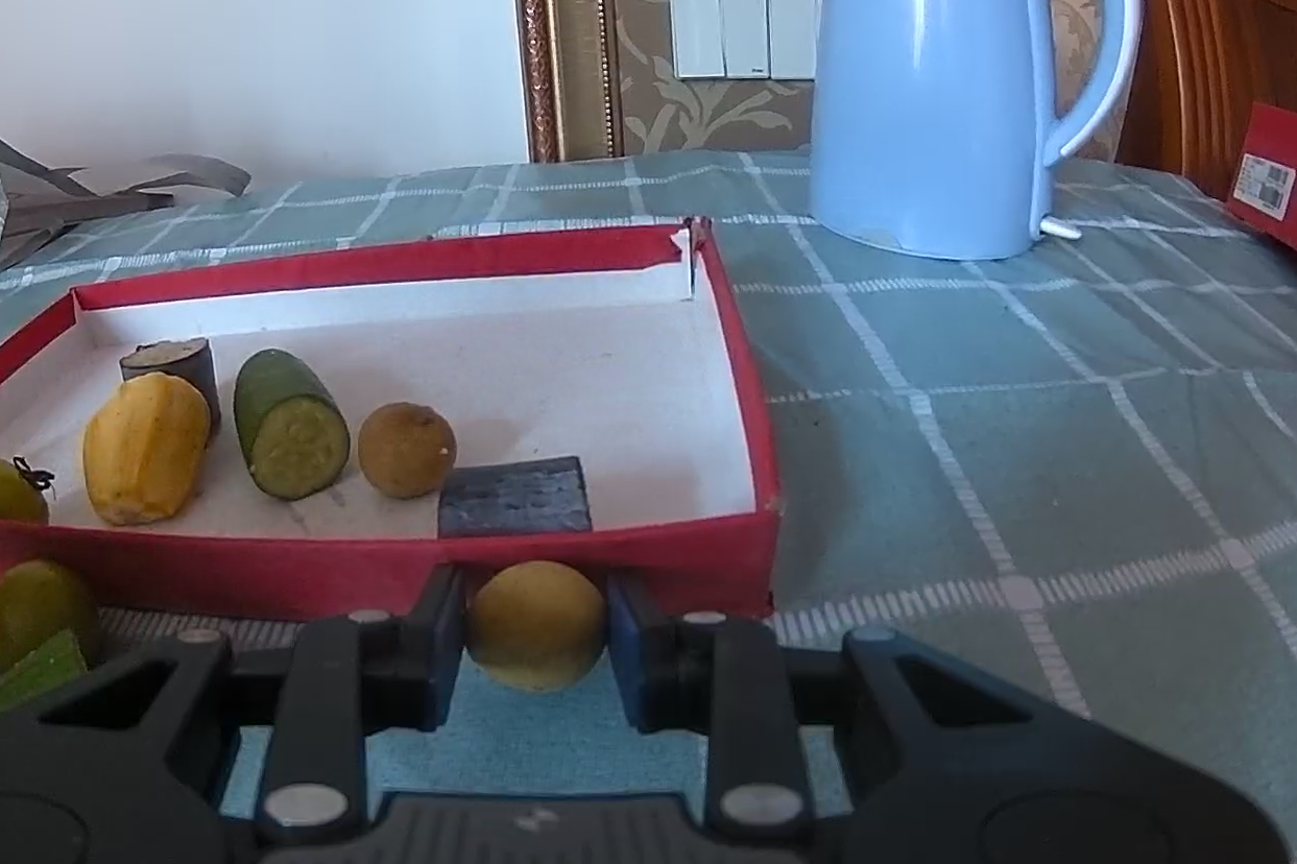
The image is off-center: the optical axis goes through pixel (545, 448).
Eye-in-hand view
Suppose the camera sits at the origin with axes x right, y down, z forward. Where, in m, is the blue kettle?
(0.218, -0.181, 0.353)

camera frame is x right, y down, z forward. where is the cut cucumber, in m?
(-0.075, 0.014, 0.233)

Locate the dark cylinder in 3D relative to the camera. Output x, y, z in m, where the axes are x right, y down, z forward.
(-0.129, -0.010, 0.258)

